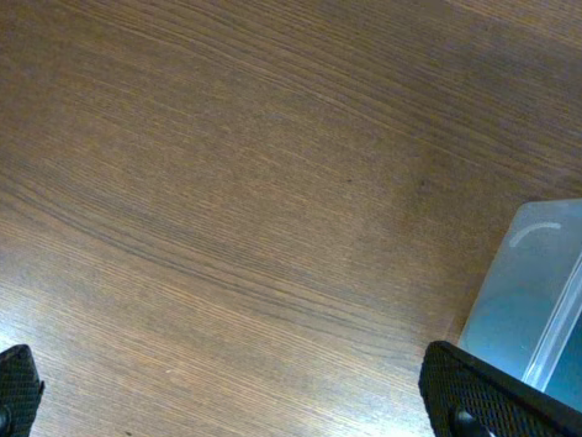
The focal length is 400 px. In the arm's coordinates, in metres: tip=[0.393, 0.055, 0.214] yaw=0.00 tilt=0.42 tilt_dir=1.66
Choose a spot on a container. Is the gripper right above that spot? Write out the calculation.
Container: pixel (546, 325)
Spot straight below the gripper: (243, 254)
Gap right in the picture ≈ 0.161 m
Gap up in the picture ≈ -0.023 m
Picture right, in the arm's axes = (cos(yaw), sin(yaw)) = (cos(0.00), sin(0.00)) = (1.000, 0.000)
Picture up, in the arm's axes = (-sin(yaw), cos(yaw)) = (0.000, 1.000)
Move = gap right × picture right + gap up × picture up = 0.161 × (1.000, 0.000) + (-0.023) × (0.000, 1.000) = (0.161, -0.023) m
New position = tip + move = (0.393, 0.055) + (0.161, -0.023) = (0.554, 0.032) m
Length of the move = √(0.161² + (-0.023)²) = 0.163 m
Lined up (within 0.02 m)? 0.163 ≥ 0.02, so no
